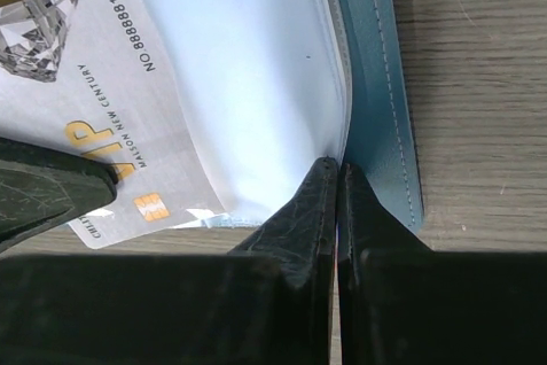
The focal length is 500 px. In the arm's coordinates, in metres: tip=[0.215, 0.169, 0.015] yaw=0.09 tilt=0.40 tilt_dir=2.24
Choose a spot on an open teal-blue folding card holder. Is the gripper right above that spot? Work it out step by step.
Open teal-blue folding card holder: at (384, 14)
Where the gripper would land: (343, 162)
Error right in the picture ≈ 0.012 m
Error up in the picture ≈ 0.051 m
Picture right, in the arm's axes = (cos(yaw), sin(yaw)) = (cos(0.09), sin(0.09)) = (0.996, 0.090)
Picture up, in the arm's axes = (-sin(yaw), cos(yaw)) = (-0.090, 0.996)
Move = error right × picture right + error up × picture up = 0.012 × (0.996, 0.090) + 0.051 × (-0.090, 0.996) = (0.007, 0.052) m
Goal = tip + move = (0.215, 0.169) + (0.007, 0.052) = (0.222, 0.221) m
Distance to move = √(0.007² + 0.052²) = 0.052 m
Lined up (within 0.02 m)? 0.052 ≥ 0.02, so no
